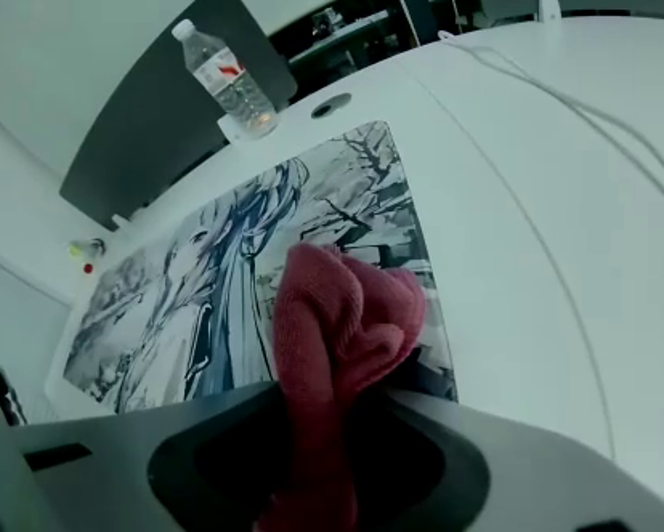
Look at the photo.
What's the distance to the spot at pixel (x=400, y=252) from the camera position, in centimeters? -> 14.2 centimeters
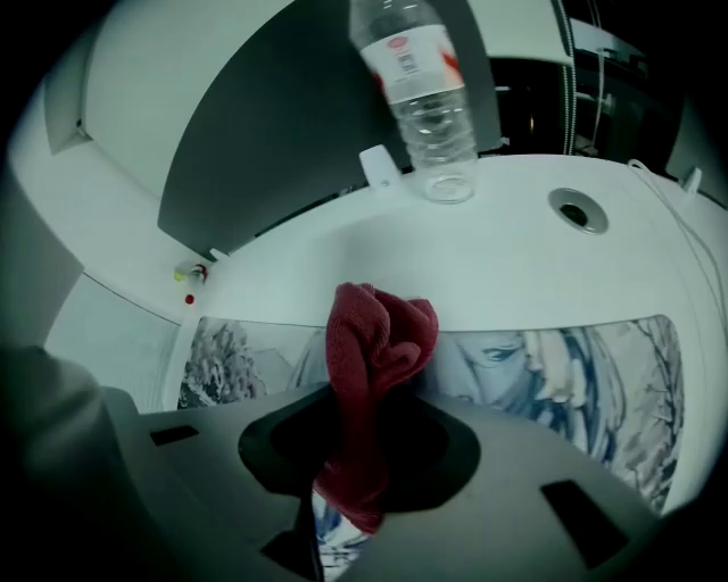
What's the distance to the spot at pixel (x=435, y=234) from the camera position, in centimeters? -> 15.0 centimeters
